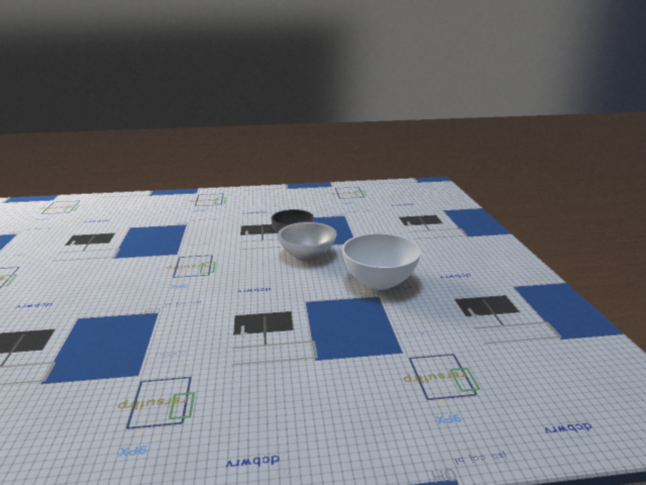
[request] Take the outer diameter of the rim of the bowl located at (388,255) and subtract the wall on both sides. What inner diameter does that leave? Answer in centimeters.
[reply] 9.9
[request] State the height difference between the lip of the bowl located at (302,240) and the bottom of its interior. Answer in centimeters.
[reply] 3.1
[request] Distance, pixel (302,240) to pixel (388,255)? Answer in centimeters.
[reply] 14.6
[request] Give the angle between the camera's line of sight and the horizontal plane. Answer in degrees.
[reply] 25
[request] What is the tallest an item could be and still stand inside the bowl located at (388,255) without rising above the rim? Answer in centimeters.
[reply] 4.6
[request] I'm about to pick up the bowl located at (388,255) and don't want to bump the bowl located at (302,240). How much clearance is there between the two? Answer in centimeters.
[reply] 3.8
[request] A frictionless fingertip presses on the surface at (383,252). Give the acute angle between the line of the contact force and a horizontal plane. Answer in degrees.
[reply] 31
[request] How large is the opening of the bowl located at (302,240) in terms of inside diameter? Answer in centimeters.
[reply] 7.9
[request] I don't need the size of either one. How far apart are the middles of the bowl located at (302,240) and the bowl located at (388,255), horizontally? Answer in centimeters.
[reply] 13.3
